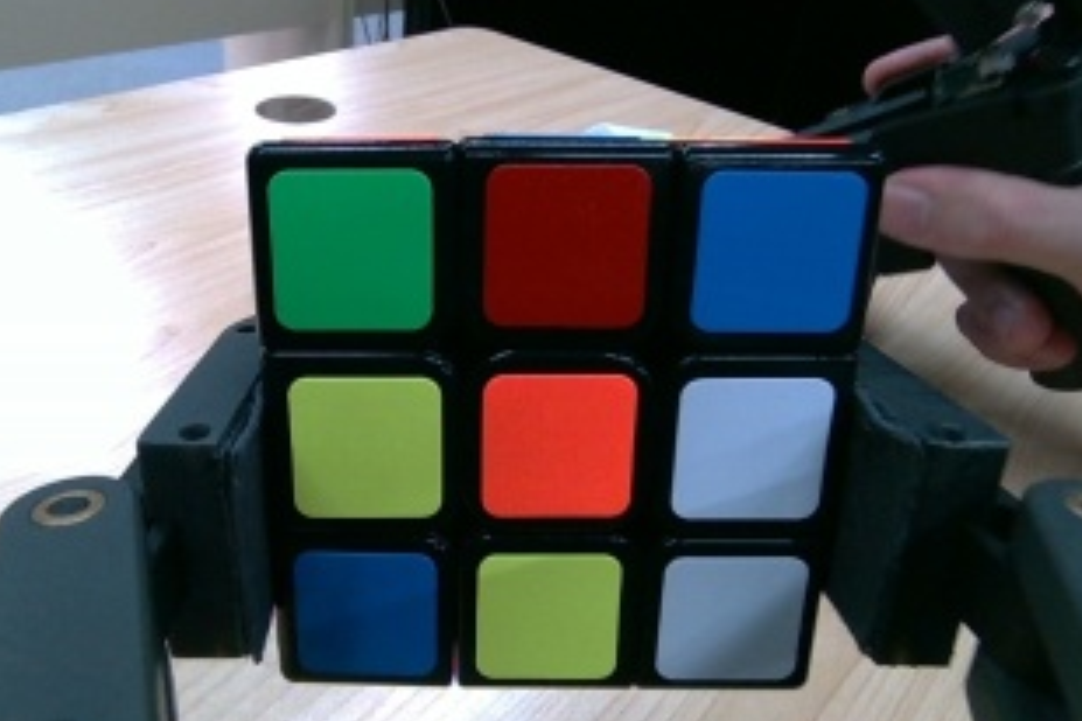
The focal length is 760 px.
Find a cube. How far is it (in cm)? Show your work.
Position in the image: (558, 411)
Opposite edges: (264, 411), (849, 411)
Span in pixels = 849 - 264 = 585 px
True span ~ 6.3 cm
Depth = focal length * true span / span in pixels = 760 * 6.3 / 585 = 8.2 cm
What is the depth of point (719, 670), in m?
0.087
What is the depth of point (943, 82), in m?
0.220
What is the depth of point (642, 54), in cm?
114.9
